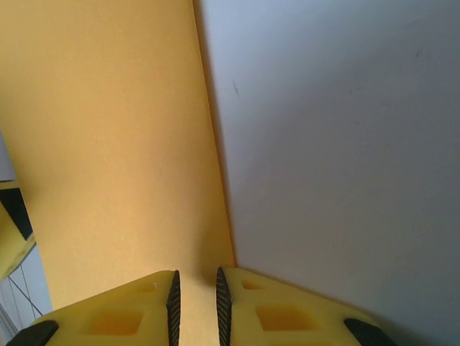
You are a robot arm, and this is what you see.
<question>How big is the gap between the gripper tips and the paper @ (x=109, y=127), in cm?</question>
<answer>Roughly 5.3 cm.</answer>
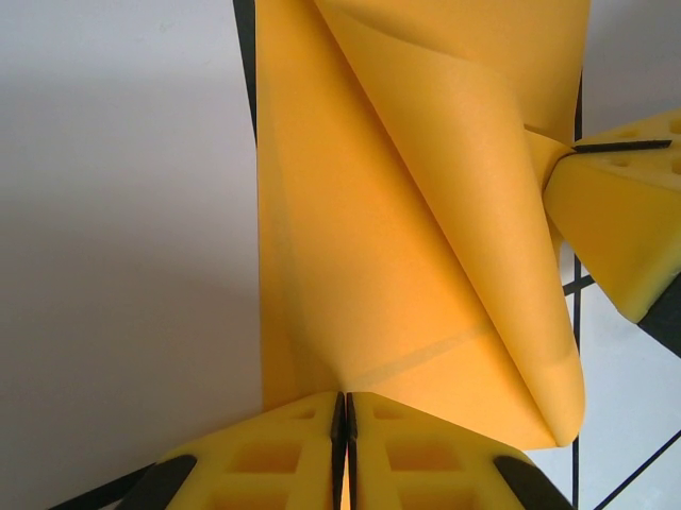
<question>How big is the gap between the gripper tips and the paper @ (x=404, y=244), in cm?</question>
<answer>Roughly 4.0 cm.</answer>
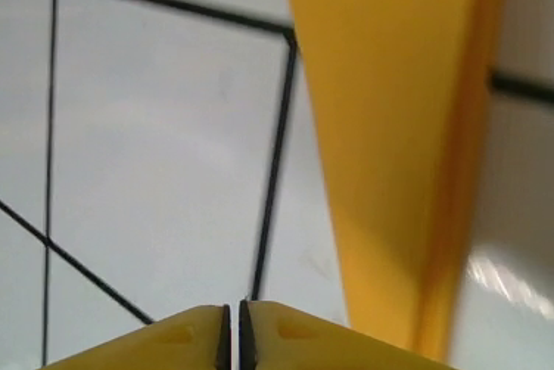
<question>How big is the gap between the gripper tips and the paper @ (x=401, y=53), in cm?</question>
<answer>Roughly 6.0 cm.</answer>
